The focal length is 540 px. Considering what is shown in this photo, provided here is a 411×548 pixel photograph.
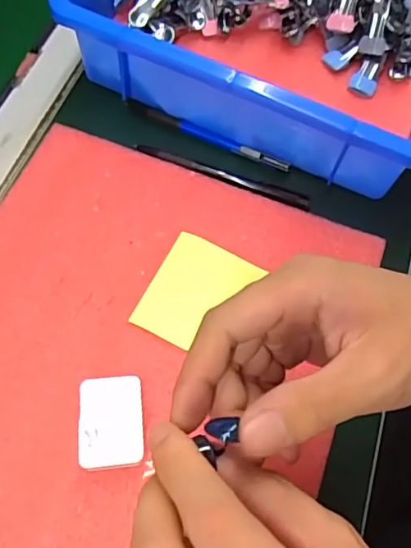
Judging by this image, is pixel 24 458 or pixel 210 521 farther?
pixel 24 458

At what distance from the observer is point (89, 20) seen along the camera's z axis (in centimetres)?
37.0

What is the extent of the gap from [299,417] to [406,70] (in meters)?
0.357

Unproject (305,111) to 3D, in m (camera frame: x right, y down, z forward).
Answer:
(0.067, -0.108, 0.350)

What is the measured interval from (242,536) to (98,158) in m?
0.302

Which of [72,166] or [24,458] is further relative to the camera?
[72,166]

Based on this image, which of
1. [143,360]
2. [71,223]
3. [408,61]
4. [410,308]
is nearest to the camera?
[410,308]

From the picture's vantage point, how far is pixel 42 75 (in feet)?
1.466

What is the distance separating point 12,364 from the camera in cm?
33.8

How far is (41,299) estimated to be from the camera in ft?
1.166

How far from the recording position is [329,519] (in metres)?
0.207

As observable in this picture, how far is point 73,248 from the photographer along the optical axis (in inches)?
14.59

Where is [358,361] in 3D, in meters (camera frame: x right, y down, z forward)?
(0.060, 0.034, 0.208)

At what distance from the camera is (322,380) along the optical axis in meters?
0.207

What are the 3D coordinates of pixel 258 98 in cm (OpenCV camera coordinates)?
(3.6, -11.9, 35.7)

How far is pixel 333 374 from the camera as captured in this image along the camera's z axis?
20.7 centimetres

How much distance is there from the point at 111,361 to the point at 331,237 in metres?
0.178

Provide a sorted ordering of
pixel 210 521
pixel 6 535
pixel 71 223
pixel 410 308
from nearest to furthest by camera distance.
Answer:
1. pixel 210 521
2. pixel 410 308
3. pixel 6 535
4. pixel 71 223

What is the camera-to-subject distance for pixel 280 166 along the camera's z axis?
416 mm

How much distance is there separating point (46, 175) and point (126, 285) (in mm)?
106

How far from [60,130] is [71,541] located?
0.283m

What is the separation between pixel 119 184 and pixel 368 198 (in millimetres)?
192

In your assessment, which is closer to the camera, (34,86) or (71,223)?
(71,223)
